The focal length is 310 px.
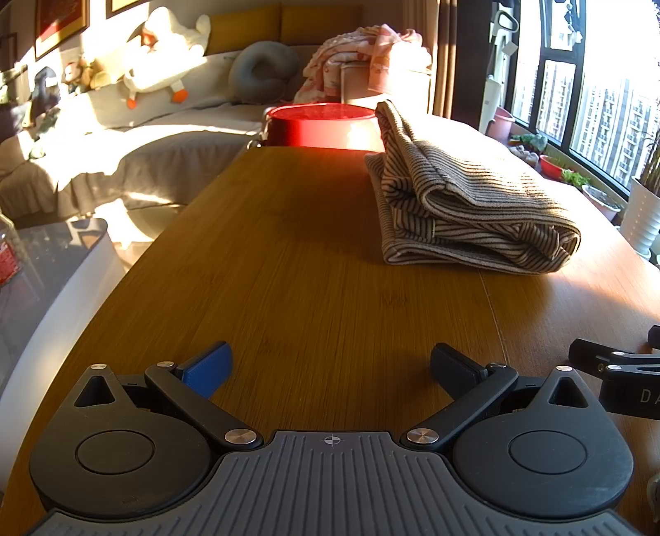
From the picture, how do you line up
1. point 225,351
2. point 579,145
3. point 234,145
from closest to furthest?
1. point 225,351
2. point 234,145
3. point 579,145

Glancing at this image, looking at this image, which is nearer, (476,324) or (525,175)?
(476,324)

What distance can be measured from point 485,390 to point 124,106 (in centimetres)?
184.7

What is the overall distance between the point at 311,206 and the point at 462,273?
147 mm

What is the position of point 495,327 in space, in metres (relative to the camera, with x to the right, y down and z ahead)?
(0.101, 0.034, 0.169)

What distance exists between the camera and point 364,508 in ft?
0.136

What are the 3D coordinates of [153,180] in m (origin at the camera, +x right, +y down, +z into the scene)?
(-0.579, -0.300, 0.857)

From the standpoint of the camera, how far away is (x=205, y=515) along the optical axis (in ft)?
0.121

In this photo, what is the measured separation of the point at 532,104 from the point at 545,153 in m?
0.796

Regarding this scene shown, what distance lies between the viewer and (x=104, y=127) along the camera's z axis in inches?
48.65

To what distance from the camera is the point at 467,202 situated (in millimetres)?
178

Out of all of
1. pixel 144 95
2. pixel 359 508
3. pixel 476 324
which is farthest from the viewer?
pixel 144 95

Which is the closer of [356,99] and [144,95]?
[356,99]

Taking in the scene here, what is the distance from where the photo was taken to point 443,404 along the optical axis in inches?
5.23

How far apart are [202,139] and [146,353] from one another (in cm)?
84.6

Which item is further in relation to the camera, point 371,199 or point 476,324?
point 371,199

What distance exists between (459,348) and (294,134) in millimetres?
427

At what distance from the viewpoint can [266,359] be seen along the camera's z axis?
0.505ft

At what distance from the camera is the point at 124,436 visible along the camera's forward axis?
0.169 feet

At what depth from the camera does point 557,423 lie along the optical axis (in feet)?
0.177

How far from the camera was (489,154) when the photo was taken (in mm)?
229

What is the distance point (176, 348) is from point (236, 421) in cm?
10.8

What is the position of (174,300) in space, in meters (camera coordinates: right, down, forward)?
(-0.103, 0.019, 0.184)
